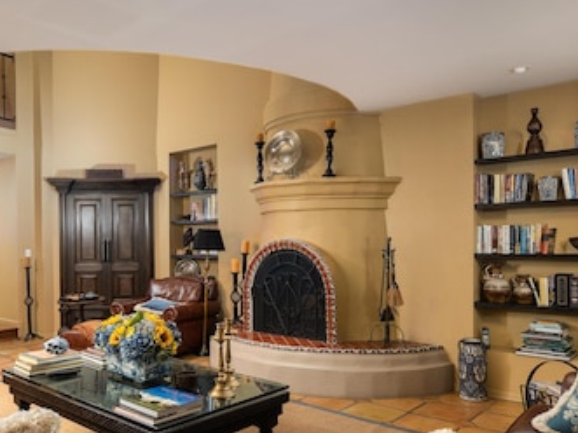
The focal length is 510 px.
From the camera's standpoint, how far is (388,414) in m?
3.84

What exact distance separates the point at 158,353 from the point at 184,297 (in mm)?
3113

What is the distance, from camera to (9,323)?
6623 millimetres

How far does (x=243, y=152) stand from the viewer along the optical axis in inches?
241

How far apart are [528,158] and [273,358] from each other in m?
2.70

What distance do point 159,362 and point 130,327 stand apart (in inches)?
10.3

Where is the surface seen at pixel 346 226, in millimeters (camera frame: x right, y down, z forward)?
(516, 101, 4934)

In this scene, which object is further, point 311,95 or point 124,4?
point 311,95

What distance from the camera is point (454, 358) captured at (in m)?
4.53

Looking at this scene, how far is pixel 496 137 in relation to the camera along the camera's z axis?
4.56 metres

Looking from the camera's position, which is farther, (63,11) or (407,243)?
(407,243)

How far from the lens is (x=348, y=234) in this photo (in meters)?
4.92

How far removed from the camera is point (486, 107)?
15.4 feet

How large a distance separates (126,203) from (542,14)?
17.0 feet

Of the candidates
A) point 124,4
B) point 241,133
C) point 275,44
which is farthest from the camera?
point 241,133

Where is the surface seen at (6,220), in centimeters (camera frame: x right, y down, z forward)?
(-402, 6, 675)

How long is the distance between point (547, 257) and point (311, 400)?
221 cm

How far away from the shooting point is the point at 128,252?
6.68m

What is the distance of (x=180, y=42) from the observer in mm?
3119

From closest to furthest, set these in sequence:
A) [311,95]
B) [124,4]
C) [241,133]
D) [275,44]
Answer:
1. [124,4]
2. [275,44]
3. [311,95]
4. [241,133]

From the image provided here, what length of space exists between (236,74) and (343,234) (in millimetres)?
2611

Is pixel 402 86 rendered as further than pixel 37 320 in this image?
No

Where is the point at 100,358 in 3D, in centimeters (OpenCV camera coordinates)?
(-123, 92, 312)
